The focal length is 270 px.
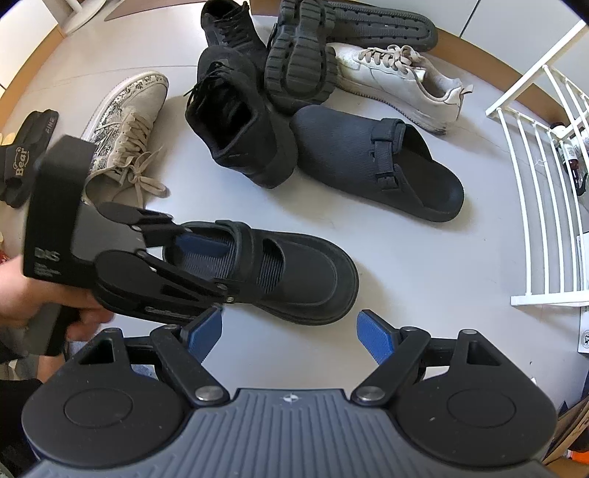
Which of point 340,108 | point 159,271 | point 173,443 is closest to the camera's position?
point 173,443

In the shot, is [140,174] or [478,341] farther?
[140,174]

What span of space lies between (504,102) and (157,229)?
2.149ft

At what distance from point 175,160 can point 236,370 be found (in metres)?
0.35

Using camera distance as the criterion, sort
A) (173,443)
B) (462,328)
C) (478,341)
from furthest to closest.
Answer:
(462,328)
(478,341)
(173,443)

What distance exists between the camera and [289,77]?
36.2 cm

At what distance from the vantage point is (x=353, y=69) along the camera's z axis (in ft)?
1.30

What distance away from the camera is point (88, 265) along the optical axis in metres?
0.13

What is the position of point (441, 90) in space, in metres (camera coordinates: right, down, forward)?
(0.257, -0.274, 0.358)

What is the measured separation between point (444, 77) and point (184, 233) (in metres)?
0.48

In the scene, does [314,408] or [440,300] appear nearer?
[314,408]

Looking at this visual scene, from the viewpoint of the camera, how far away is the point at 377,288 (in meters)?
0.38

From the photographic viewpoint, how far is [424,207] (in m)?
0.36

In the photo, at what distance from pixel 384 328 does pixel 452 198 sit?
0.35 m

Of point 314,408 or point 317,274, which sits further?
point 317,274

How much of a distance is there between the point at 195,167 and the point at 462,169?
1.549 ft

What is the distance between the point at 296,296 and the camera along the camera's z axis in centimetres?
30.2

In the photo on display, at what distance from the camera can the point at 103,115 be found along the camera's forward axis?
33.3cm

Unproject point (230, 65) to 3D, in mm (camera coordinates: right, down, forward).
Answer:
(-90, -270, 326)

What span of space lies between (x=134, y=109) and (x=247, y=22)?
26.7cm

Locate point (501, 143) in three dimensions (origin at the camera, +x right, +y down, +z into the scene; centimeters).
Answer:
(45.4, -22.9, 42.8)

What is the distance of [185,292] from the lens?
16.3 cm

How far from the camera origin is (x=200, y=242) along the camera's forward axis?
259 mm
